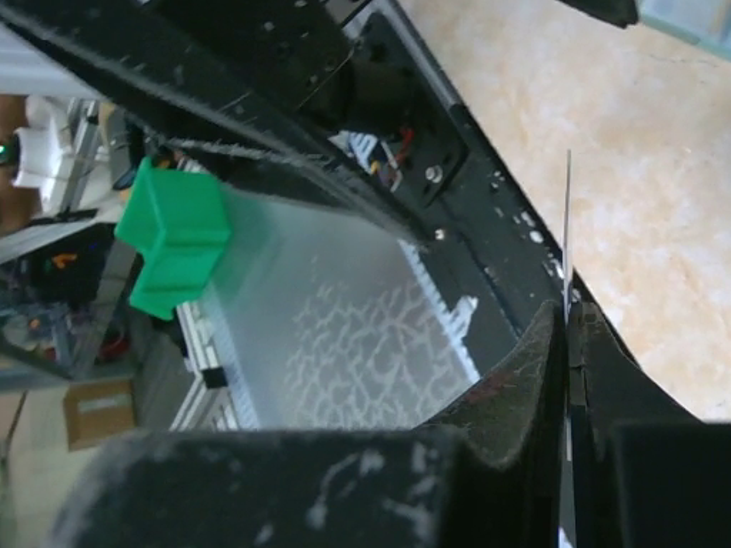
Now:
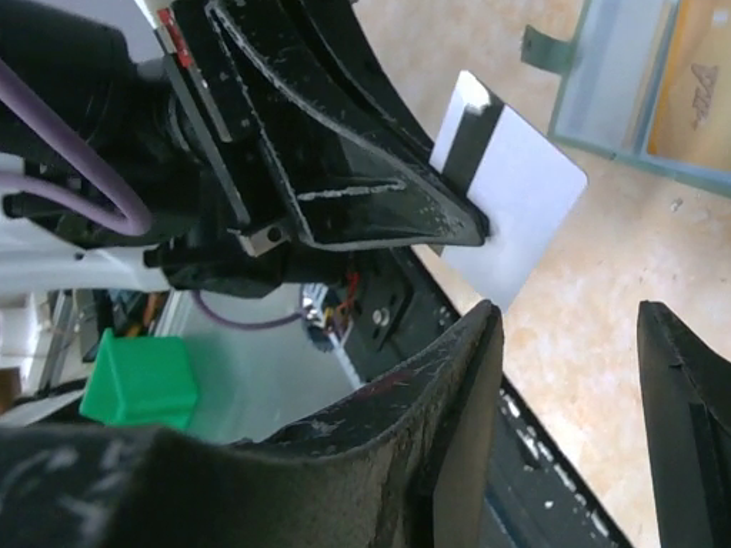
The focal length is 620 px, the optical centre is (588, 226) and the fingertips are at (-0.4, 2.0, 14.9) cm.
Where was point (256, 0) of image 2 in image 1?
out of view
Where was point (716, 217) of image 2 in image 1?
out of view
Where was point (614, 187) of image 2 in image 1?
[692, 72]
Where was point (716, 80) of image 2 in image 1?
out of view
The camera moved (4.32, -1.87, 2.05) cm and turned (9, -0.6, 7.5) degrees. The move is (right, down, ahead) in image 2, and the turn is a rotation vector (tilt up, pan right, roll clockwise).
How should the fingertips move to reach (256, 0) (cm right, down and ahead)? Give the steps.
Match in image 1: out of view, so can't triangulate
Depth by eye ≈ 21.4 cm
Right of the camera ≈ -11.6 cm
Down from the camera ≈ -7.9 cm
Offset = (right, down, depth) - fingertips = (-11.6, -7.9, 21.4) - (-0.4, 2.0, 14.9) = (-11.2, -9.9, 6.5) cm
Is that point where the fingertips would close? no
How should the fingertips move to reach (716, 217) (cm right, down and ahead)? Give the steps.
Match in image 1: out of view, so can't triangulate
Depth by eye ≈ 32.1 cm
Right of the camera = (x - centre x) · depth / focal length = (716 - 588) · 32.1 / 620 = 6.6 cm
Down from the camera = (y - centre y) · depth / focal length = (217 - 226) · 32.1 / 620 = -0.5 cm
Offset = (right, down, depth) - fingertips = (6.6, -0.5, 32.1) - (-0.4, 2.0, 14.9) = (7.0, -2.5, 17.2) cm
Is that point where the fingertips would close? no
